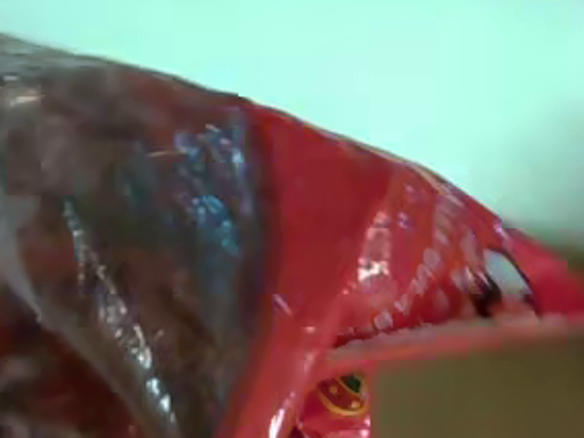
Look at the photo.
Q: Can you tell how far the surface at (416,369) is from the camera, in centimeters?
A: ~69.0 cm
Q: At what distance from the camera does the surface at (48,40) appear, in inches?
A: ~20.4 in
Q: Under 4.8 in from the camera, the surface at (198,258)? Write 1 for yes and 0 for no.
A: 1
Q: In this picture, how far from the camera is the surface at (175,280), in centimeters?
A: ~6.9 cm
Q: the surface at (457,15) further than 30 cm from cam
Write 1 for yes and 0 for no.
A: 1
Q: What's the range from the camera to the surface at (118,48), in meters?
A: ~0.539 m
